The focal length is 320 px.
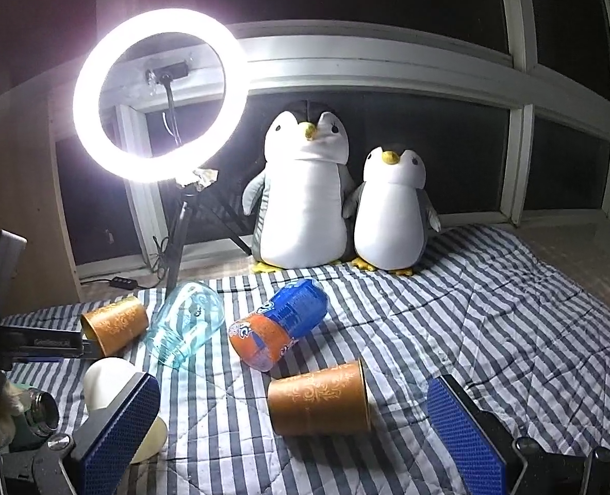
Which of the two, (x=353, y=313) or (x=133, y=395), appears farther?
(x=353, y=313)

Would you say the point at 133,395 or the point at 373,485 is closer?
the point at 133,395

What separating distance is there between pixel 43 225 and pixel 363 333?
0.578 metres

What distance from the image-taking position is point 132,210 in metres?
0.561

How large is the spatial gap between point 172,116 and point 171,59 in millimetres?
122

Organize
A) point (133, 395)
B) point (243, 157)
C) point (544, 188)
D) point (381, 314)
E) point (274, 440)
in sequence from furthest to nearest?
point (544, 188), point (243, 157), point (381, 314), point (274, 440), point (133, 395)

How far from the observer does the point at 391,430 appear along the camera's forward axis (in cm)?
26.7

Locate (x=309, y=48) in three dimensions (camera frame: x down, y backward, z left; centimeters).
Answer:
(-35.3, -48.4, -1.2)

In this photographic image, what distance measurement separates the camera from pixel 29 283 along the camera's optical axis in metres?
0.449

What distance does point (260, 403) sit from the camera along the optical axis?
1.011ft

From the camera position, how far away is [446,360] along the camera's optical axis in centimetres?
33.9

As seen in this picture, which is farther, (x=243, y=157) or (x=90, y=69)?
(x=243, y=157)

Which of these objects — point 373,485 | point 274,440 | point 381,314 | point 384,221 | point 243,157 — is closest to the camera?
point 373,485

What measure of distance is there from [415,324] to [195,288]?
0.966 ft

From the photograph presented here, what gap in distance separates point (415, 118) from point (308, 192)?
328 millimetres

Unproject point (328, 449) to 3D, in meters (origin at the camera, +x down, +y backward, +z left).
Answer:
(0.187, -0.254, -0.024)

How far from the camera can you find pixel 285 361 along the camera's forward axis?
364mm

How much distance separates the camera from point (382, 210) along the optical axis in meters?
0.503

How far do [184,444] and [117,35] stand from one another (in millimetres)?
481

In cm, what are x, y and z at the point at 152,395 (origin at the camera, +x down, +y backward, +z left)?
(5.3, -9.8, 5.6)

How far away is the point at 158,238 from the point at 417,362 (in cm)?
52.5

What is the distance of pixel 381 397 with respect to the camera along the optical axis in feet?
0.996

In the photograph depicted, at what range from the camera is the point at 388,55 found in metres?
0.512
